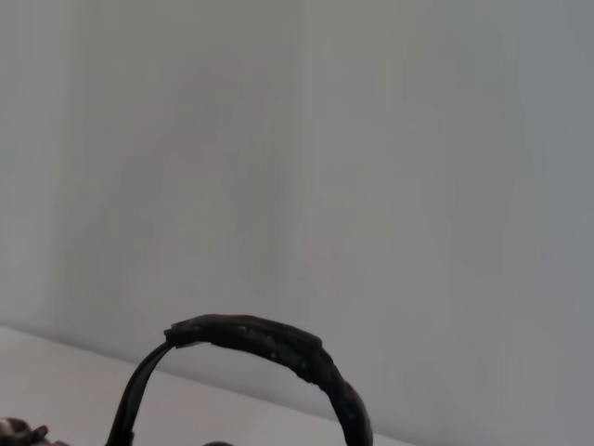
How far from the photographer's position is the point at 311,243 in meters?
0.49

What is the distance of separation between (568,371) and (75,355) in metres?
0.46

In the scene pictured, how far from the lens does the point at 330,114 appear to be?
0.47 meters

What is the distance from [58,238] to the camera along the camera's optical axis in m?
0.60

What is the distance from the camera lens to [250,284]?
52.3 cm

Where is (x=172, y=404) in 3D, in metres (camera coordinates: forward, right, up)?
(0.484, -0.112, -0.154)

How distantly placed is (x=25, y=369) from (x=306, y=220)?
0.30 m

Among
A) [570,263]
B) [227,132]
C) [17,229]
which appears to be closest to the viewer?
[570,263]

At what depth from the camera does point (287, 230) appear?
1.648ft

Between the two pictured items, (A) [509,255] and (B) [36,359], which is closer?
(A) [509,255]

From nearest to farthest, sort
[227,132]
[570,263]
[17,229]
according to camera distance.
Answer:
[570,263]
[227,132]
[17,229]

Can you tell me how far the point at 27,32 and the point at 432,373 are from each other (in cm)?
52.6

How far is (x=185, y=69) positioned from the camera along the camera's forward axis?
0.52 metres

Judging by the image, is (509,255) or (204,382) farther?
(204,382)

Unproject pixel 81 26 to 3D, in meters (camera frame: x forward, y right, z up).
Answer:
(0.563, -0.220, 0.196)

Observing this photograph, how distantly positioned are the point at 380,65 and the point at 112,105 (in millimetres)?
271

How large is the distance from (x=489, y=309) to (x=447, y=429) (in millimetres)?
116

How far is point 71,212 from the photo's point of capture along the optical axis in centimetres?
59.4

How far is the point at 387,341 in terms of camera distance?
489 mm

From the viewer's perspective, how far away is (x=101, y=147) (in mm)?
570

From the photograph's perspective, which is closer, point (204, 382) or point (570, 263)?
point (570, 263)

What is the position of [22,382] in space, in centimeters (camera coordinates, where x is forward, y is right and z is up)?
(50.0, -24.7, -13.9)

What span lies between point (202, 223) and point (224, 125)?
9.4 cm
